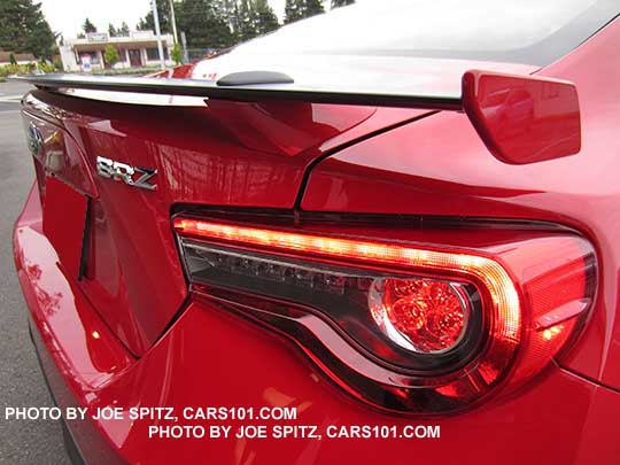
How far off is the brz badge seen at (125,173) from whoever took this picture? I need it in m. Use a full sentence.
The camera sees the brz badge seen at (125,173) at a depth of 0.994m.
